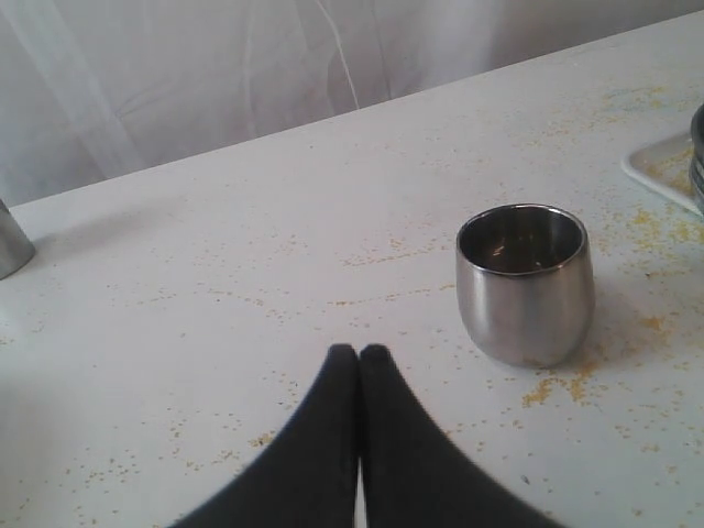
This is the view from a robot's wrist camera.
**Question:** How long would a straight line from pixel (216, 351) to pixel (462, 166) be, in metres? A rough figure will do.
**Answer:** Close to 0.29 metres.

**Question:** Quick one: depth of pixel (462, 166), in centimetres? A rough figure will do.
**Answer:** The camera is 52 centimetres from pixel (462, 166).

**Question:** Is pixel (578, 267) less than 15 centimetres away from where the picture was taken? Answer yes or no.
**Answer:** No

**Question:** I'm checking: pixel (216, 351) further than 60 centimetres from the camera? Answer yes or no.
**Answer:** No

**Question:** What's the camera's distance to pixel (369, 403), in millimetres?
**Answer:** 90 millimetres or so.

